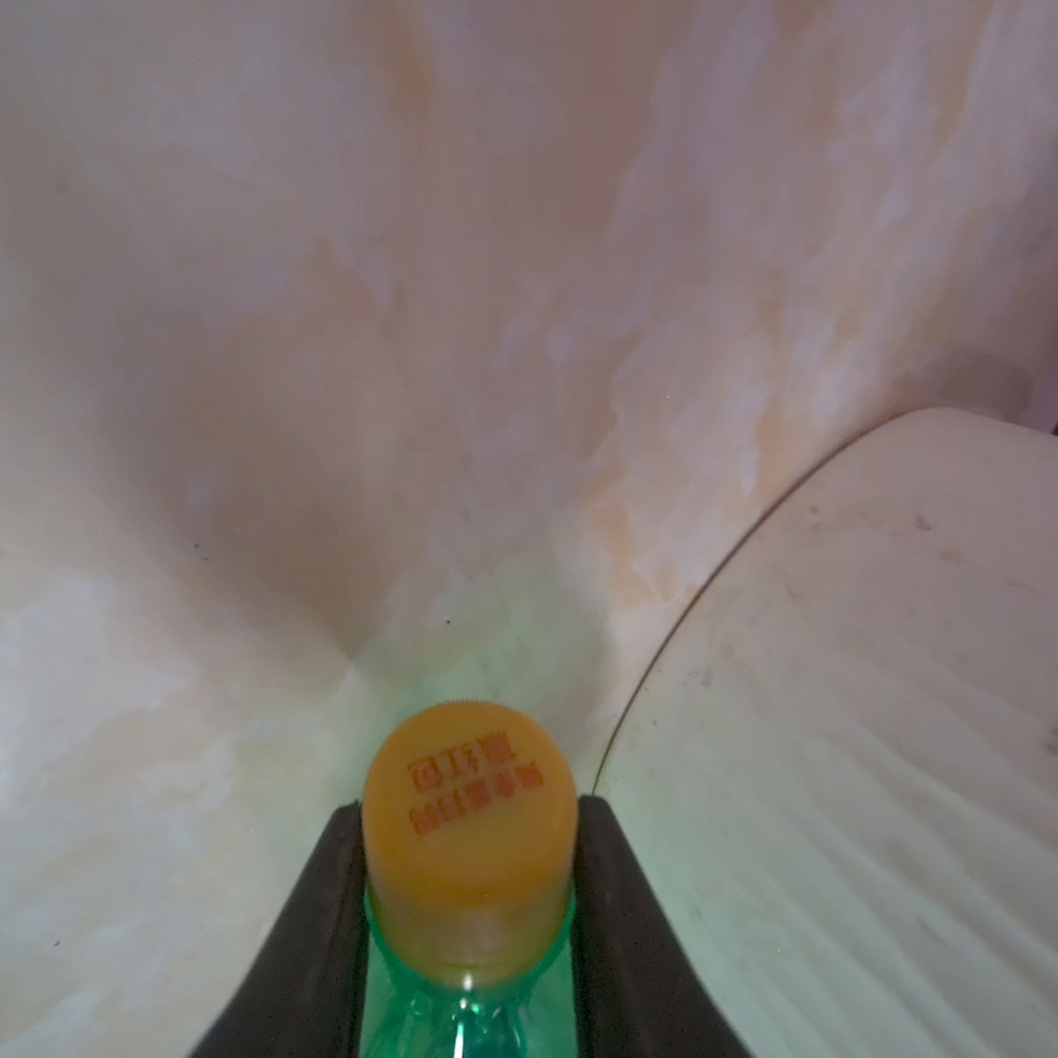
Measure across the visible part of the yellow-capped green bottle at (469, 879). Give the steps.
Actual span ~ 2.7 cm
Endpoints: (368, 879), (571, 880)
Apparent span = sqrt((571 - 368)**2 + (880 - 879)**2) = 203 px
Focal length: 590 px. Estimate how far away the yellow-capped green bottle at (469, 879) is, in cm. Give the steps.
Depth = focal length * actual span / apparent span = 590 * 2.7 / 203 = 7.8 cm
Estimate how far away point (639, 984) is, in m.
0.061
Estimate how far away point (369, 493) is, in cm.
9.8
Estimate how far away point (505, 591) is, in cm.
12.8
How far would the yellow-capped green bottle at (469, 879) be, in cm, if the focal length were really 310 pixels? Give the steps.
Depth = focal length * actual span / apparent span = 310 * 2.7 / 203 = 4.1 cm
